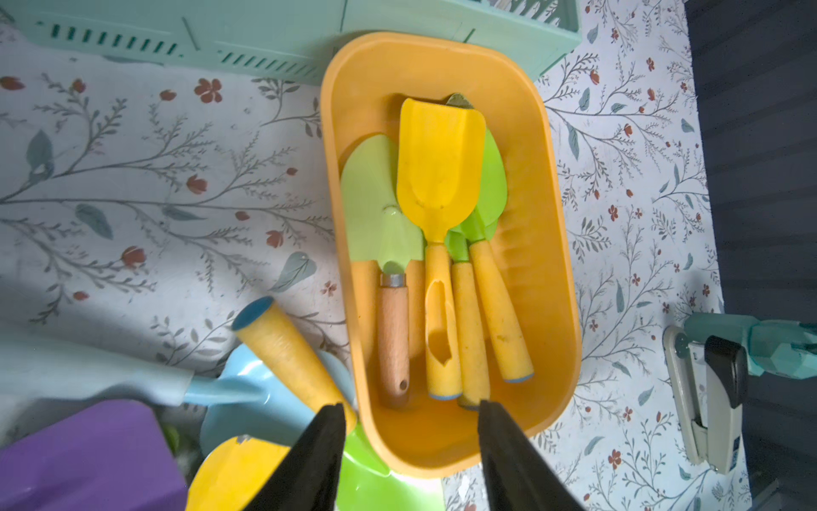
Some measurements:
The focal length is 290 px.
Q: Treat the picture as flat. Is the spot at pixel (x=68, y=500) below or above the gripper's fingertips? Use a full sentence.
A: The spot at pixel (x=68, y=500) appears below the gripper's fingertips in the picture.
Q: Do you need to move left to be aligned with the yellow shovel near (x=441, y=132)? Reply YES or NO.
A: NO.
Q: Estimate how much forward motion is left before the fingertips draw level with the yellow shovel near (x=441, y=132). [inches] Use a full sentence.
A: In the gripper's forward direction, the gap from the tips to the yellow shovel near (x=441, y=132) measures 6.7 inches.
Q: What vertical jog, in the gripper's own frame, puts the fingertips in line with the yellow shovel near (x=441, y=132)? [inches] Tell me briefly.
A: You'd move 2.7 inches up.
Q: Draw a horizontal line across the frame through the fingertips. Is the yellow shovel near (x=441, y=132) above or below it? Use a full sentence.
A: The yellow shovel near (x=441, y=132) appears above the fingertips in the frame.
